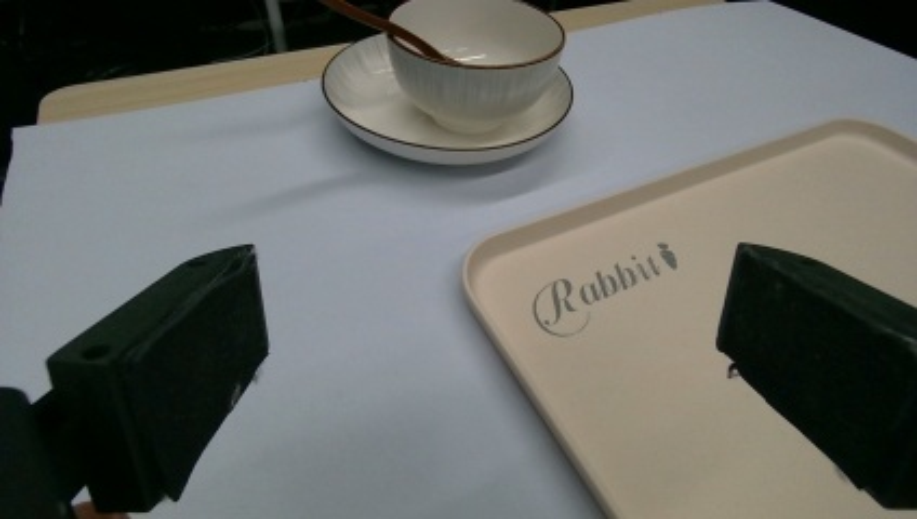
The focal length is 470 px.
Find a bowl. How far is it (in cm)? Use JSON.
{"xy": [500, 37], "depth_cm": 34.2}
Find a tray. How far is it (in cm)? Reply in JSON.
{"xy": [597, 284], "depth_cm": 25.4}
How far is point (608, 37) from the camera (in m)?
0.476
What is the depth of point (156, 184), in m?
0.284
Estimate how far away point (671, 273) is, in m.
0.263
